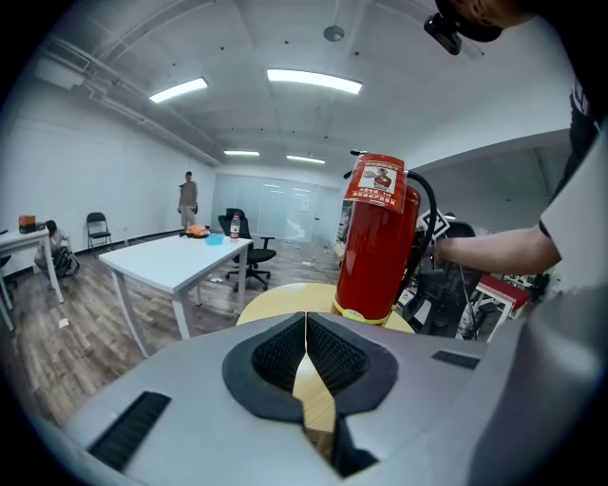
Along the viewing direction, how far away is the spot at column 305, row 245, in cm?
Around 516 centimeters.

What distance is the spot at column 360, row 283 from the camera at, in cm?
About 25 centimeters.

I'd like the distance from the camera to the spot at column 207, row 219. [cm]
About 537 centimeters.

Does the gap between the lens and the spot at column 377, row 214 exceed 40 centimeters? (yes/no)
no

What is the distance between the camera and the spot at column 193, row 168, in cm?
395 centimeters, roughly.

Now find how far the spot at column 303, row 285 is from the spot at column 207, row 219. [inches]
Around 251 inches.

